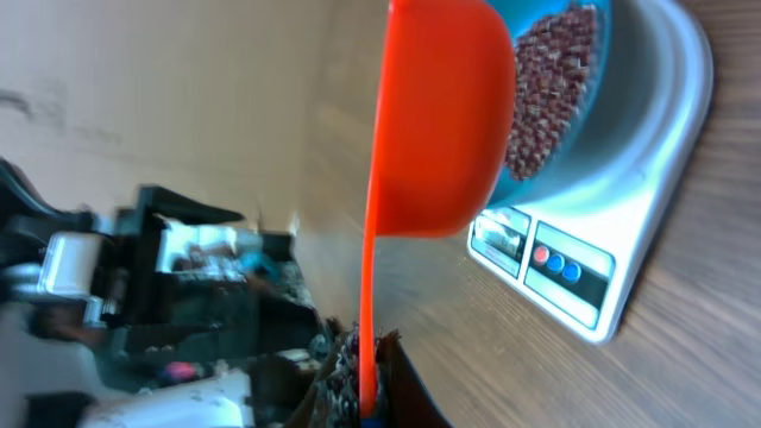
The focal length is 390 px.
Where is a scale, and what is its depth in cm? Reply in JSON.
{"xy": [564, 243], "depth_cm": 27.1}
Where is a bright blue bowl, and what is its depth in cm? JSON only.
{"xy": [511, 196], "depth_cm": 21.0}
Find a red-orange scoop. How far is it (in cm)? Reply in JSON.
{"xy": [447, 77], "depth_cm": 9.1}
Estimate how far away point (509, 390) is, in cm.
33.1
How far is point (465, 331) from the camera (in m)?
0.390
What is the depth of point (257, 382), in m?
0.527
